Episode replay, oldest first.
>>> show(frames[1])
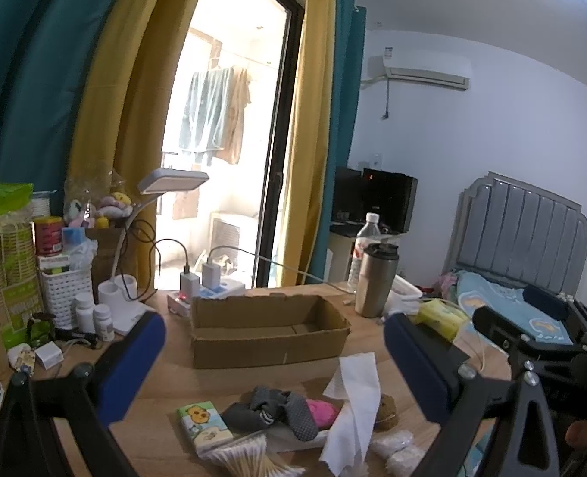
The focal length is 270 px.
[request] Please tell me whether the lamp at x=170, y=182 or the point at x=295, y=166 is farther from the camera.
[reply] The point at x=295, y=166
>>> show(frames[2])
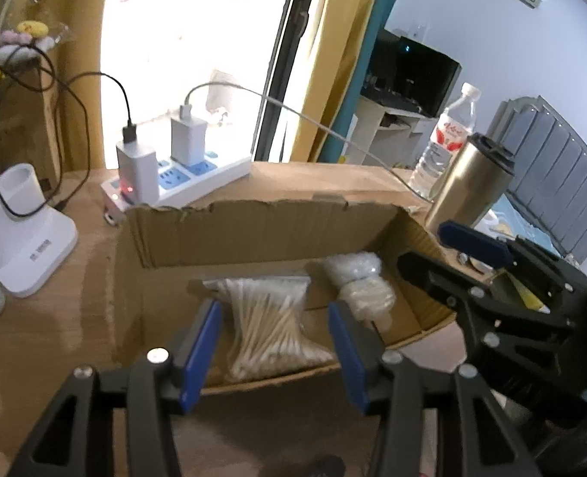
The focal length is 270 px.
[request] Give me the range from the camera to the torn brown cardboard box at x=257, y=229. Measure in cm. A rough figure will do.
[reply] 21 cm
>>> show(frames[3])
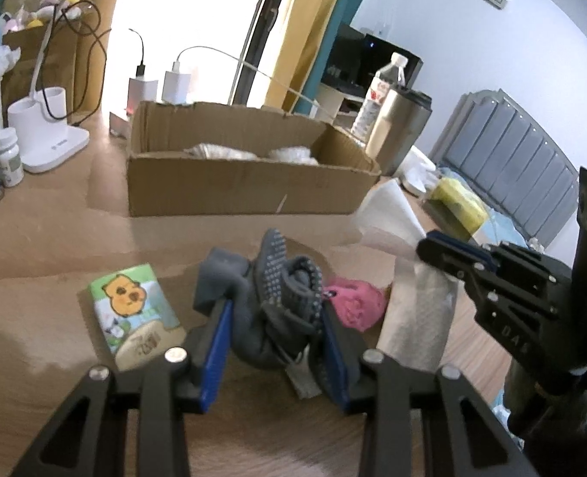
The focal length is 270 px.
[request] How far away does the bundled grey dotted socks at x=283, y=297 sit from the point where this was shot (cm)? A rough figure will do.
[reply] 11 cm
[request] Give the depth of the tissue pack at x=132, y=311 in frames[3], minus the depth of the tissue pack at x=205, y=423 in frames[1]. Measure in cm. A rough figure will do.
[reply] -11 cm
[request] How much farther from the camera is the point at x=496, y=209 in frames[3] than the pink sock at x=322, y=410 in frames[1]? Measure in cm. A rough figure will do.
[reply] 147 cm
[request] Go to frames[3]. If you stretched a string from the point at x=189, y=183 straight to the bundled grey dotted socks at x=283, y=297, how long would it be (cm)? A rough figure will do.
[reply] 13 cm
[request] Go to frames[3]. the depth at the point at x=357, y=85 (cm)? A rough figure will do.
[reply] 157 cm
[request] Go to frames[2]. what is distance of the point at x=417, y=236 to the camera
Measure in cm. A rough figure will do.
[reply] 25 cm
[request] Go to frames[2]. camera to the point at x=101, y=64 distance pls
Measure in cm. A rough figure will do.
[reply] 25 cm
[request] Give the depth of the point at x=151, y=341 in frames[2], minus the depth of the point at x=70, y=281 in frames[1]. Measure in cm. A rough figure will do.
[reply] -16 cm
